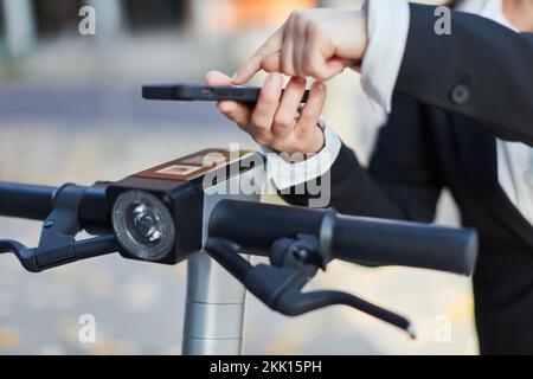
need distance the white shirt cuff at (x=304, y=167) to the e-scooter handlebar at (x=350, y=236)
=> About 7.1 inches.
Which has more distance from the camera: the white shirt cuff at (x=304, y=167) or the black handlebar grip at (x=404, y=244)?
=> The white shirt cuff sits farther back.
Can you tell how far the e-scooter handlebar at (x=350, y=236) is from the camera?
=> The e-scooter handlebar at (x=350, y=236) sits about 35.8 inches away.
